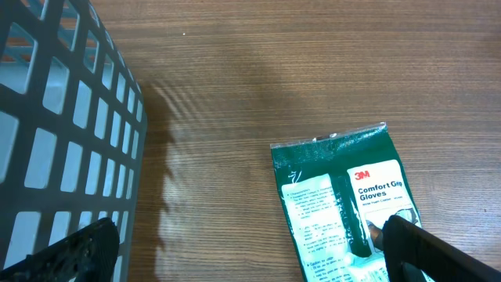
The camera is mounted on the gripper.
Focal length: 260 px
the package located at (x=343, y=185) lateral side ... right
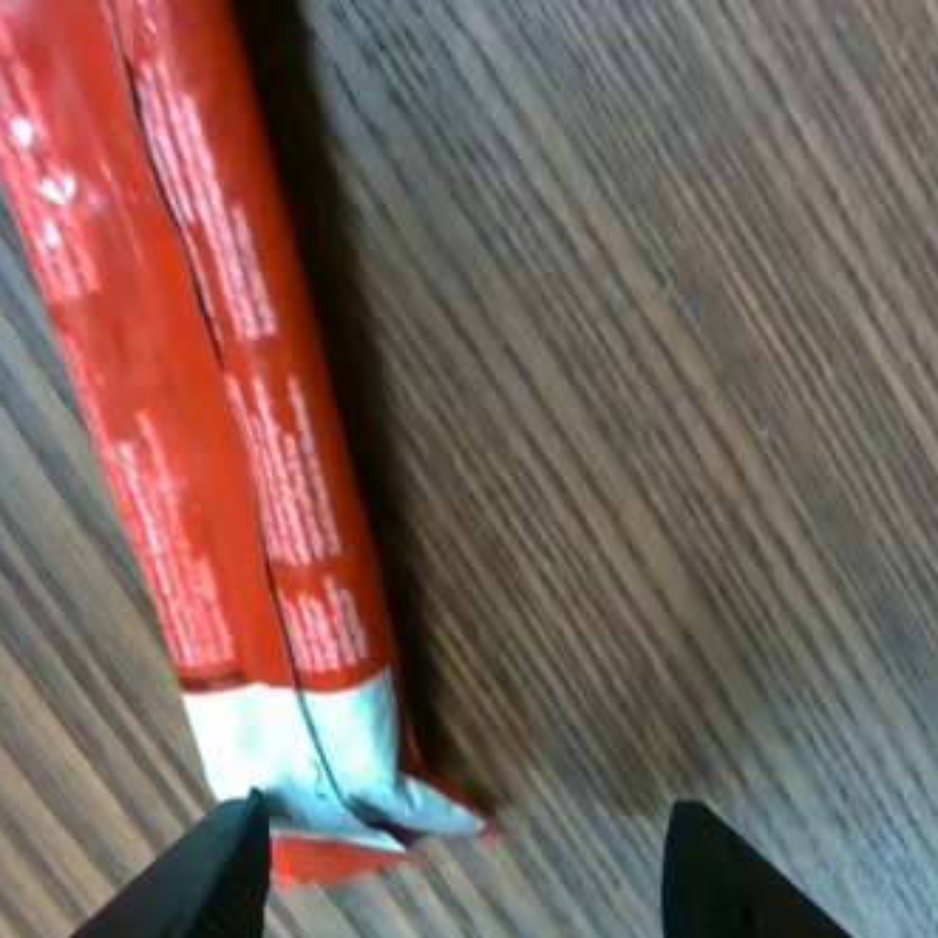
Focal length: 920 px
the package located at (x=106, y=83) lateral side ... left
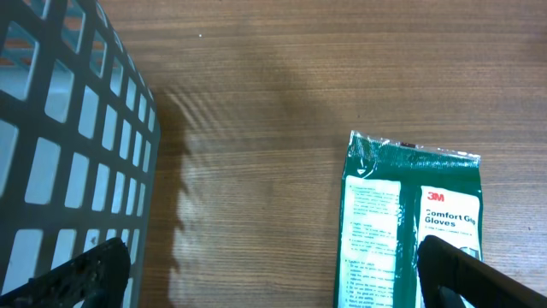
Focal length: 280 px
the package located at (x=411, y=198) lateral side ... right
